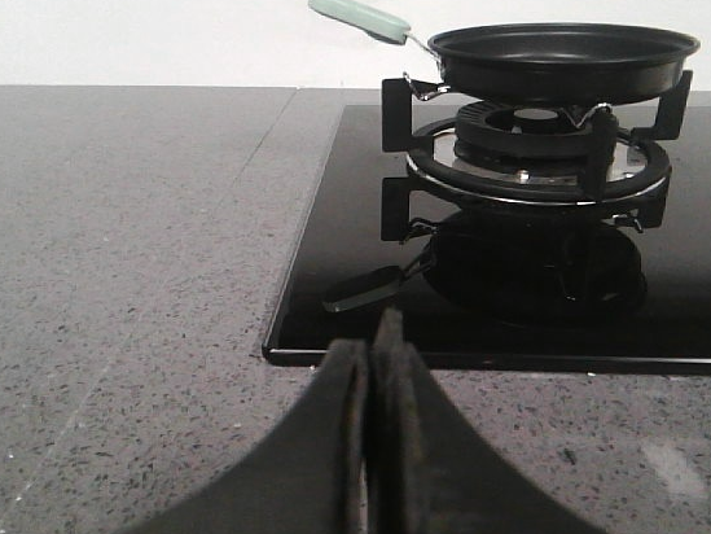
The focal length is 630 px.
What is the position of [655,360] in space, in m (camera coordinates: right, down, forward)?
(0.117, 0.036, 0.246)

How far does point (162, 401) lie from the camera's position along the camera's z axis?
0.235 m

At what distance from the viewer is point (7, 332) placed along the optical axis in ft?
0.912

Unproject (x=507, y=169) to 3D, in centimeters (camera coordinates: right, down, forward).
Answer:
(9.7, -6.3, 40.2)

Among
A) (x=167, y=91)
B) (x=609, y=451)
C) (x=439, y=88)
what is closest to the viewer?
(x=609, y=451)

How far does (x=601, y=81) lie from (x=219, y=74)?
47.8 cm

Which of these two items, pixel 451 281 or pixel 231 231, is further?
pixel 231 231

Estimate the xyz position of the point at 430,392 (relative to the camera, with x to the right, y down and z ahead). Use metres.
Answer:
(0.012, 0.019, 0.099)

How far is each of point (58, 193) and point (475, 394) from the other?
1.041 ft

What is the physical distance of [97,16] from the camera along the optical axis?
0.677m

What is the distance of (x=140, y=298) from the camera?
0.300 metres

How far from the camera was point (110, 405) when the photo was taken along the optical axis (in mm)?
234

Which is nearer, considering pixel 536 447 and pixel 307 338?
pixel 536 447

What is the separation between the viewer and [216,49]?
0.689m

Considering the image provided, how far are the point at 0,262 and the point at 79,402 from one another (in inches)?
5.54

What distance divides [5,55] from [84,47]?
8.9cm

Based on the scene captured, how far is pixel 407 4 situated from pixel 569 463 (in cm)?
56.3

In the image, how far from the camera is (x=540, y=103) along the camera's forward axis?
13.75 inches

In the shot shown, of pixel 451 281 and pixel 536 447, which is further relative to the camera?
pixel 451 281

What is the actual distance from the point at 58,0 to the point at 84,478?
622 mm

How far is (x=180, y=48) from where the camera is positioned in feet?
2.266

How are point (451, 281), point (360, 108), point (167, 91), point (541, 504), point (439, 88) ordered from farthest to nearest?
1. point (167, 91)
2. point (360, 108)
3. point (439, 88)
4. point (451, 281)
5. point (541, 504)

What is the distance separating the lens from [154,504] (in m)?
0.193
